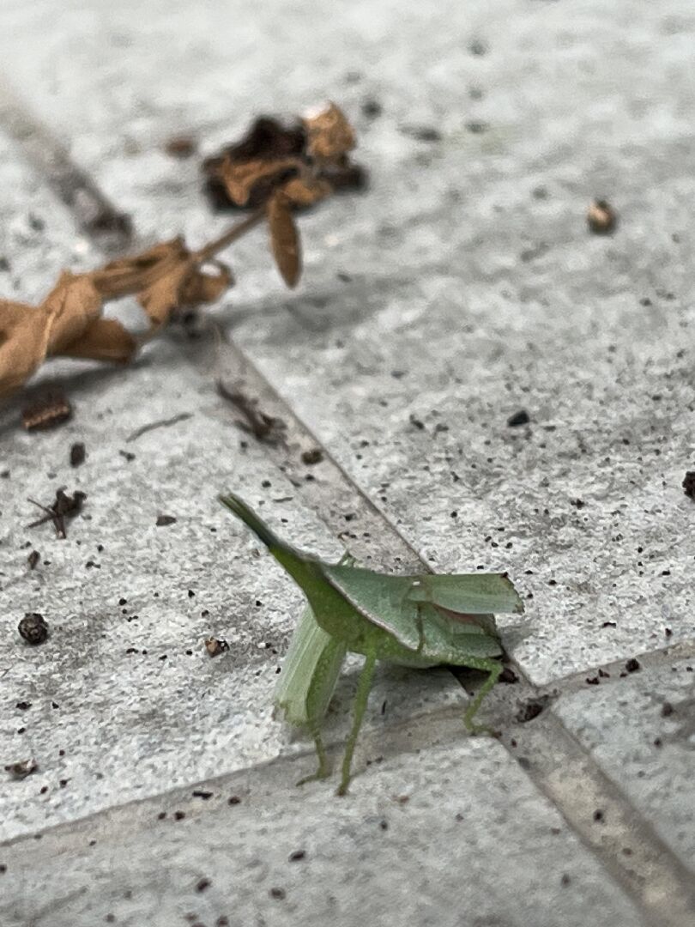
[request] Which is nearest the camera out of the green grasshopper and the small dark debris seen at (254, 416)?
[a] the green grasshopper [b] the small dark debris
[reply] a
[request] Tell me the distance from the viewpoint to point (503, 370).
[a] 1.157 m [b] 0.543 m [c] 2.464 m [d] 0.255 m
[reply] d
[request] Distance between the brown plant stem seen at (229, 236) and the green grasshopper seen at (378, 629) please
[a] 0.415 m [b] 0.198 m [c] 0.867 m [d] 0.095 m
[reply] d
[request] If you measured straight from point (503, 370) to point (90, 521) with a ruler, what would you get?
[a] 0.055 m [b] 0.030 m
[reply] a
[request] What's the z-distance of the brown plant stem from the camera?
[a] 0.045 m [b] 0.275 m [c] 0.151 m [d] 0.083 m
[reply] b
